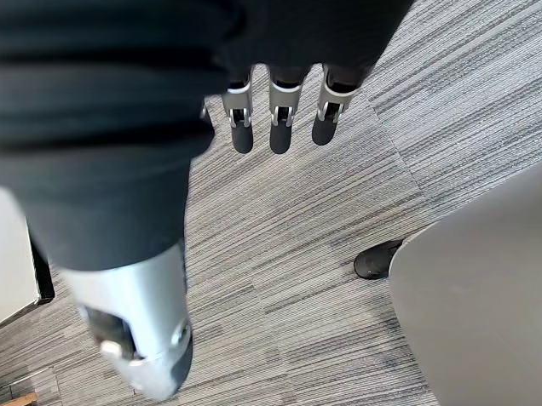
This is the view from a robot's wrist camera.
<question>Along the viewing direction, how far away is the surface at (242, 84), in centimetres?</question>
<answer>About 13.8 centimetres.</answer>
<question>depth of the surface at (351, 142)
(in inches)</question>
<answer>21.6 inches from the camera.</answer>
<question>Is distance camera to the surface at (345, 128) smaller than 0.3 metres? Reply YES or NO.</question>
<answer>NO.</answer>
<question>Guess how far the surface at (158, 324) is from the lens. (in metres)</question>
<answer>It's about 0.071 metres away.</answer>
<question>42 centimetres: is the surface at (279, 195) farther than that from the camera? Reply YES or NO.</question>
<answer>YES.</answer>
